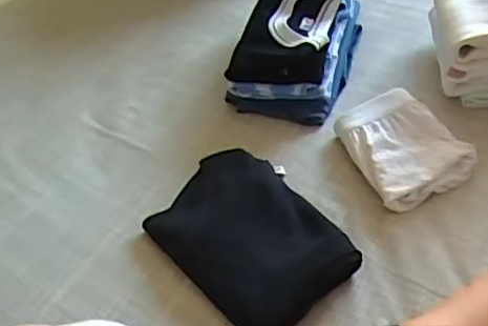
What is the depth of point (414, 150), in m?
0.74
